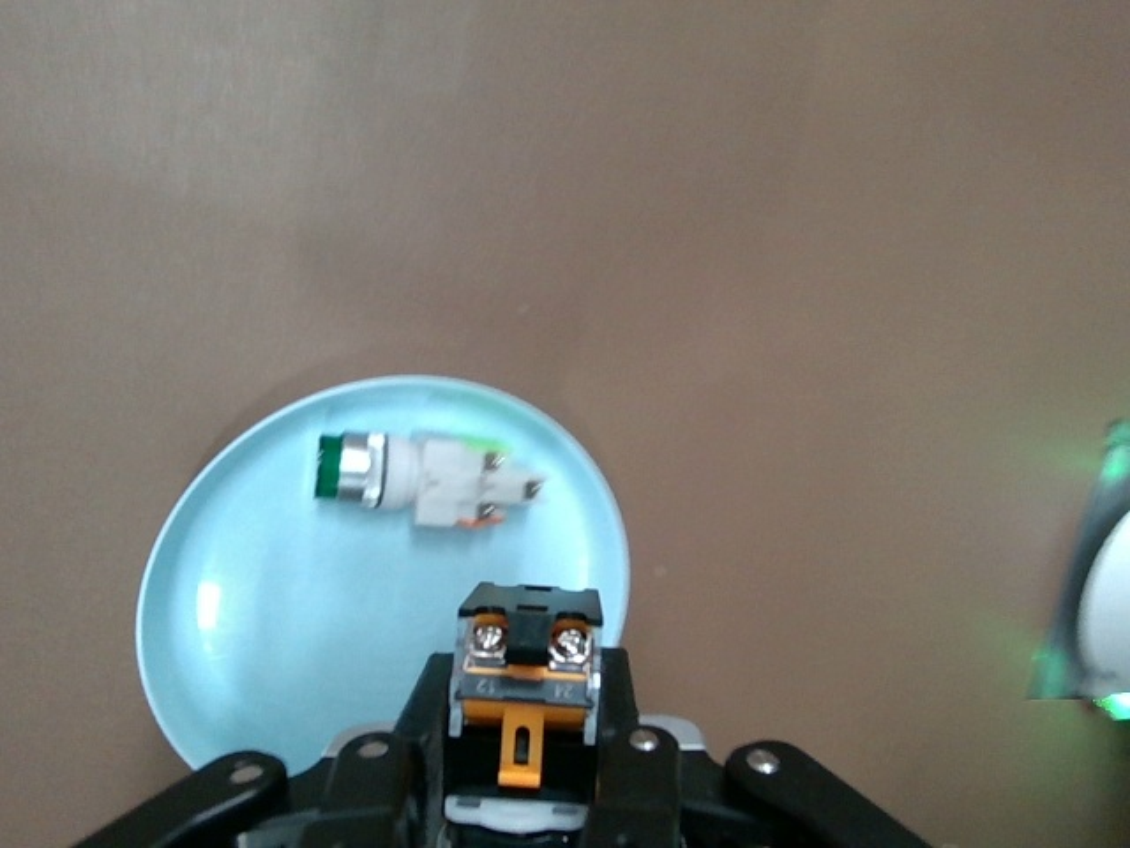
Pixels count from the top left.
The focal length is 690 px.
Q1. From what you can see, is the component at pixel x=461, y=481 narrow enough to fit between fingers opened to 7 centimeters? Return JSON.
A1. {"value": true}

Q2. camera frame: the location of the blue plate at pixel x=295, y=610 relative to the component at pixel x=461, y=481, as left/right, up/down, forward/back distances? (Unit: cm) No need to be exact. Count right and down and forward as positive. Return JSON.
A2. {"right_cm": -7, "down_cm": 5, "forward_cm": 2}

